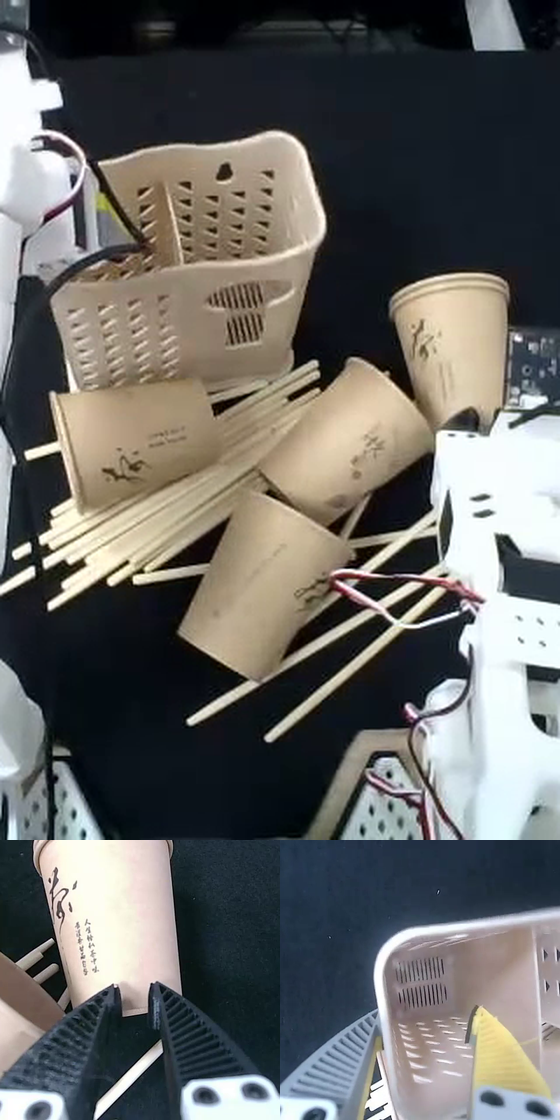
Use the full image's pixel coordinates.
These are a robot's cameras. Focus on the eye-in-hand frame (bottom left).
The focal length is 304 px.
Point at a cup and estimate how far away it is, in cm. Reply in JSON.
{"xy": [111, 897], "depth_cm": 12.4}
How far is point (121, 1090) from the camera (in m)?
0.156
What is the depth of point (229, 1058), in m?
0.090
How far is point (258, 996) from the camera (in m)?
0.178
